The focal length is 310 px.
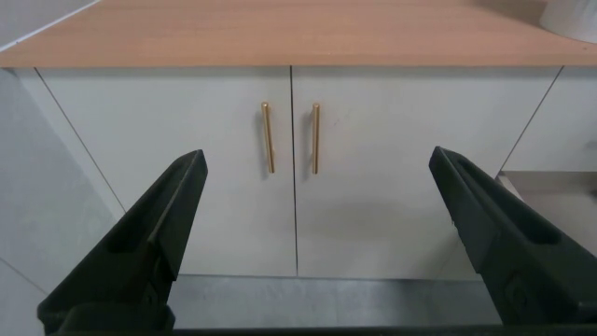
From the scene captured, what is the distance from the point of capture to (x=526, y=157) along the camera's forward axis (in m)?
0.572

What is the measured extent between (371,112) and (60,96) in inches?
21.86

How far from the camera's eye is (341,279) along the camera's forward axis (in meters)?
0.977

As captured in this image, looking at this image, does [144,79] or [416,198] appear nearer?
[144,79]

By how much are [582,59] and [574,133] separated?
0.171 metres

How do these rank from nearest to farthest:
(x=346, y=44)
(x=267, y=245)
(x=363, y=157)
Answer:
(x=346, y=44) → (x=363, y=157) → (x=267, y=245)

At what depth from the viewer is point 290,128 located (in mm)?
570

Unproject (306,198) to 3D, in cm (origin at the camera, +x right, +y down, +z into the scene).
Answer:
(1.9, 6.3, 70.7)

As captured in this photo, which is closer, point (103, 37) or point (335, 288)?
point (103, 37)

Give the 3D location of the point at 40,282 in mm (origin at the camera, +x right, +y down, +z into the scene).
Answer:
(-490, 212, 573)

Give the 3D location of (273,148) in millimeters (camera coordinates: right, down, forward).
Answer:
(-48, -44, 607)

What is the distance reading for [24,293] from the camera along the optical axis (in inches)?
21.35

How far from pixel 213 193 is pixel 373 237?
1.388 ft

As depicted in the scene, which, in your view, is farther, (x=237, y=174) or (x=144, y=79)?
(x=237, y=174)

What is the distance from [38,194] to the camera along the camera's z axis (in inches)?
22.09

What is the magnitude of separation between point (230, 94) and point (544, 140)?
563mm

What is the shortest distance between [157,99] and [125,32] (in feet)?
0.385

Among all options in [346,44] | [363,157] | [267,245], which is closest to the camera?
[346,44]

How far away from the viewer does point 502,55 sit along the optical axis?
41.0 cm

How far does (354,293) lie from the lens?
3.126 feet

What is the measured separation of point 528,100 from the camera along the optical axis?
0.487 metres

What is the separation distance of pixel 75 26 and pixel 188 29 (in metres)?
0.204

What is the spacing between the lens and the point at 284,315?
2.994ft
